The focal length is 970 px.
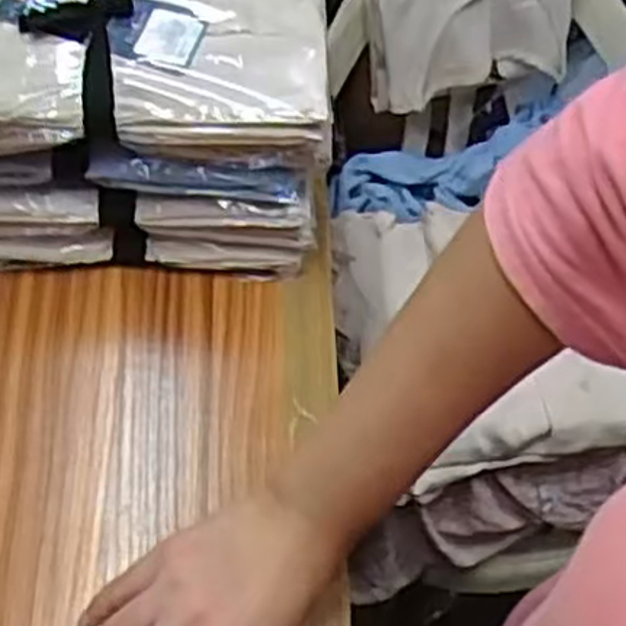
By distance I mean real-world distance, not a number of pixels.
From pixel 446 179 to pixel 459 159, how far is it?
26 millimetres

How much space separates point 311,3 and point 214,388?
236 mm

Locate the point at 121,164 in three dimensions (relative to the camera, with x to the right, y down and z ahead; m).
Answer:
(-0.115, -0.089, 0.580)

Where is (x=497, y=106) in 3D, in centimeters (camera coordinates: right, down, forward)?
(20.6, -23.1, 111.7)

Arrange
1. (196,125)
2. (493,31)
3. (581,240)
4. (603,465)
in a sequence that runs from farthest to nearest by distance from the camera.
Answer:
(493,31)
(603,465)
(196,125)
(581,240)

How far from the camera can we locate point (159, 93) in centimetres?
54.8

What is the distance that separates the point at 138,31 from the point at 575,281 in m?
0.304

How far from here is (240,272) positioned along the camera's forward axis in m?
0.630

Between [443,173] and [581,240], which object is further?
[443,173]

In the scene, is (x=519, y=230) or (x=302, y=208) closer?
(x=519, y=230)

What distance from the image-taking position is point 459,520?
37.34 inches

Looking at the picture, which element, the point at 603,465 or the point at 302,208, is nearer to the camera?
the point at 302,208

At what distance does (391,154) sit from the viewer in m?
1.108

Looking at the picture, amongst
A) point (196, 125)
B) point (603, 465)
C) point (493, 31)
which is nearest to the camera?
point (196, 125)

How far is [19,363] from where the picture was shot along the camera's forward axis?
23.02 inches

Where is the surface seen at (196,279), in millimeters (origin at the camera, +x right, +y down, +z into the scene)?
(-76, -22, 633)

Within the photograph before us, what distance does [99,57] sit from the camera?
0.551m

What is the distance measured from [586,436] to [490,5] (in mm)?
454

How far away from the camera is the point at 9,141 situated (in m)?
0.550

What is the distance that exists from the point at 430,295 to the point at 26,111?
26.5cm

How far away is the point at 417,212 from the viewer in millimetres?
1088

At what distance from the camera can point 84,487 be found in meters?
0.534

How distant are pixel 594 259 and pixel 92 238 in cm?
33.9
